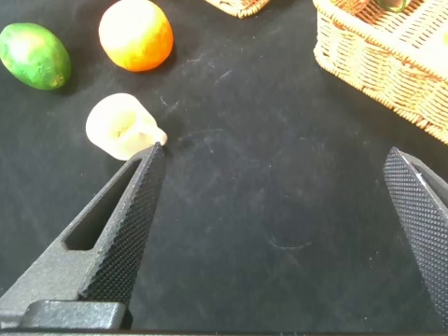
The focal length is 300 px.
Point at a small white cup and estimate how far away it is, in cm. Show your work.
Pixel: (122, 128)
Edge pixels: (102, 149), (146, 110)
Span in pixels = √((146 - 102)² + (149 - 110)²) = 59 px
Physical span ≈ 5.3 cm
Depth = focal length · physical span / span in pixels = 300 · 5.3 / 59 = 26.9 cm
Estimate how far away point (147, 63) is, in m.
0.319
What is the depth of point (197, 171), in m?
0.281
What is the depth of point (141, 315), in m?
0.245
